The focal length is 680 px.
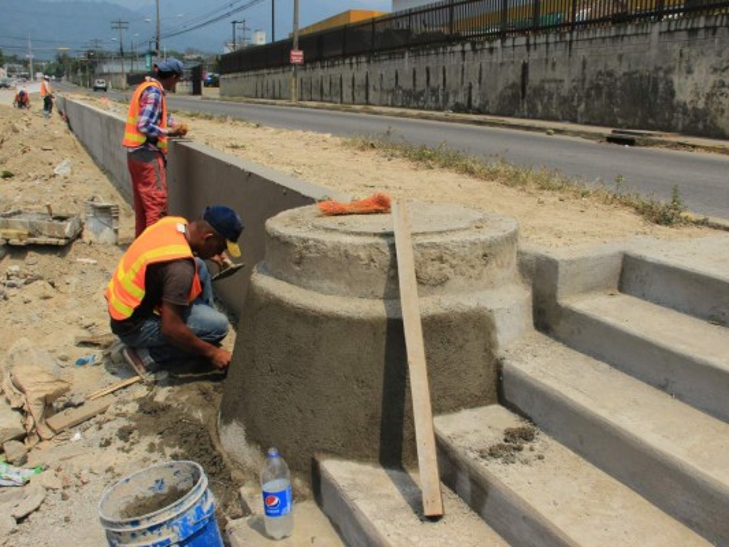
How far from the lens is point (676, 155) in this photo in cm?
1130

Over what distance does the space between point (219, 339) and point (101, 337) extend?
1600 millimetres

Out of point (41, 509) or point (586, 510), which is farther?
point (41, 509)

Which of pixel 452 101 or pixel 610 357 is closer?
pixel 610 357

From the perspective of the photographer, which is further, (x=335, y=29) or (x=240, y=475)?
(x=335, y=29)

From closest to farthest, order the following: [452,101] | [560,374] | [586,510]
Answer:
1. [586,510]
2. [560,374]
3. [452,101]

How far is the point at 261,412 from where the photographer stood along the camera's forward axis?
3.31 meters

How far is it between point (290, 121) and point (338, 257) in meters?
16.6

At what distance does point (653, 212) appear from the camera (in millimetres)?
4899

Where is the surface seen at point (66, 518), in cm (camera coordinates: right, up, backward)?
(-151, -124, -348)

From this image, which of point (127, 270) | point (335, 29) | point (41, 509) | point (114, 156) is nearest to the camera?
point (41, 509)

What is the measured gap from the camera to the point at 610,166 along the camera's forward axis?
9567 mm

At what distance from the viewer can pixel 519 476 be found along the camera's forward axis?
2598mm

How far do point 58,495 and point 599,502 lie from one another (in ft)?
9.11

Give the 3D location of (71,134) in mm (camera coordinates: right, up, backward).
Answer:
(-9152, 4342, -21519)

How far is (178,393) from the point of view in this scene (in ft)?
14.4

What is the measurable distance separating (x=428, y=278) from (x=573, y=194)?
10.7ft

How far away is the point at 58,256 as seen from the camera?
7.76m

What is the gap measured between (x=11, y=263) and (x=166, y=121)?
2.51 metres

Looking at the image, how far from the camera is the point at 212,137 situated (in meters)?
11.6

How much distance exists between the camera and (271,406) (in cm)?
327

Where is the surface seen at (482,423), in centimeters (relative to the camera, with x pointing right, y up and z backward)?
(52, -67, -303)

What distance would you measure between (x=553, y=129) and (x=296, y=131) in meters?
6.34
